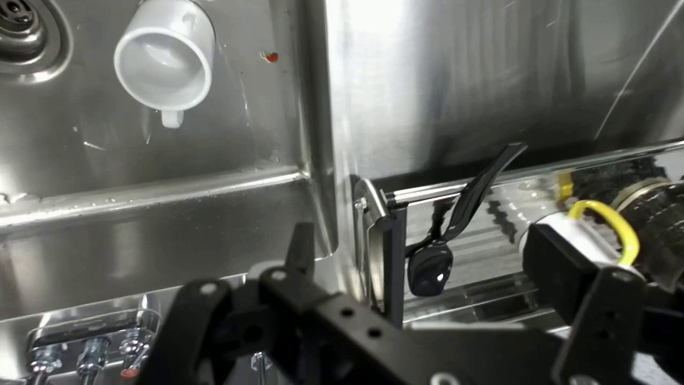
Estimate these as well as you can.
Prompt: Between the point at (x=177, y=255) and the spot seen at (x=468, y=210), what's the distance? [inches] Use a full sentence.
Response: Measured point to point, the point at (x=177, y=255) and the spot seen at (x=468, y=210) are 14.3in apart.

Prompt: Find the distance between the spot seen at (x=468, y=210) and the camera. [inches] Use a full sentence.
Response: The distance from the camera to the spot seen at (x=468, y=210) is 14.7in.

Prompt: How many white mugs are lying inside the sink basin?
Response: One mug

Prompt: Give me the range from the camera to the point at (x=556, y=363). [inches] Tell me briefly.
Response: The point at (x=556, y=363) is at a depth of 2.9in.

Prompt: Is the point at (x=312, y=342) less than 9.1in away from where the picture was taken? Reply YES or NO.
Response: YES

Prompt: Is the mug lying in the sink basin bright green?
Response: No, the mug lying in the sink basin is white.

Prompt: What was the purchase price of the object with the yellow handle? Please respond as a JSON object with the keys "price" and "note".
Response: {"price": null, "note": "The purchase price cannot be determined from the photo."}

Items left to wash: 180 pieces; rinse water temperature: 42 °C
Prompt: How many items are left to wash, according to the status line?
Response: 180 pieces

